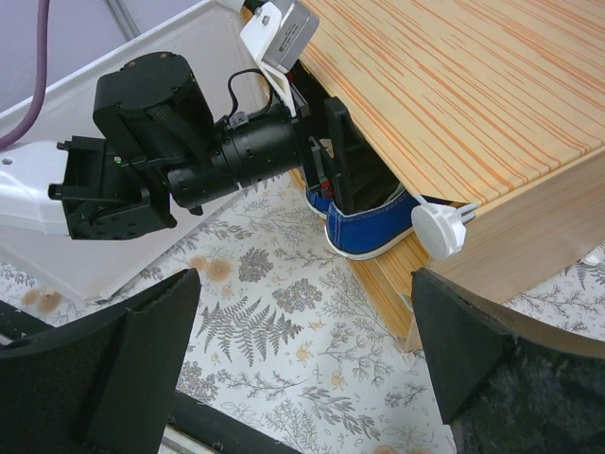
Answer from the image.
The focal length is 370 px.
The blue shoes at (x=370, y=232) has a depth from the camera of 0.330 m.
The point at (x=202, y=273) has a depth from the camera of 0.598 m.
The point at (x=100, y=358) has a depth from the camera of 0.079 m.
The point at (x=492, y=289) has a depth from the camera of 0.401 m.
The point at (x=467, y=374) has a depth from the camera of 0.097 m.
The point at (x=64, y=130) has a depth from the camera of 0.393 m.
